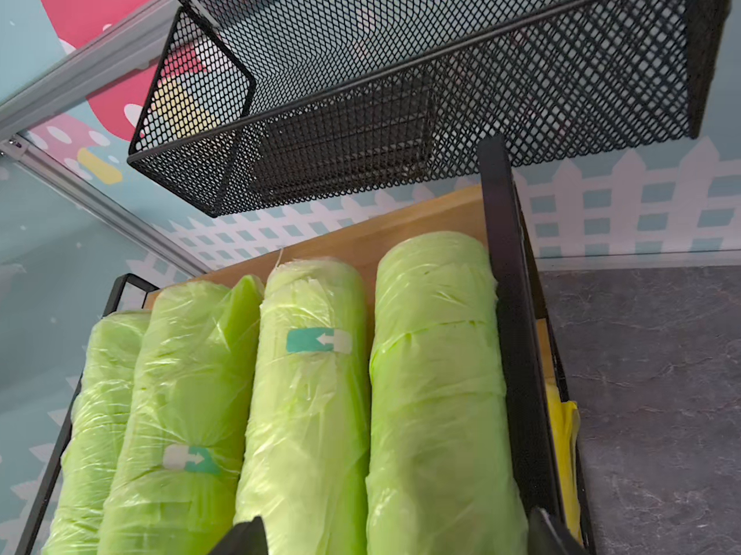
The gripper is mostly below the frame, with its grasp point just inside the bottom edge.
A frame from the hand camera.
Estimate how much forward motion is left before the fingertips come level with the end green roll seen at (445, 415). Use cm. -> The along-axis distance from the fingertips to the end green roll seen at (445, 415) works out to 4 cm.
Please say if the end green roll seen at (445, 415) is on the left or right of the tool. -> With respect to the fingers, the end green roll seen at (445, 415) is located on the right.
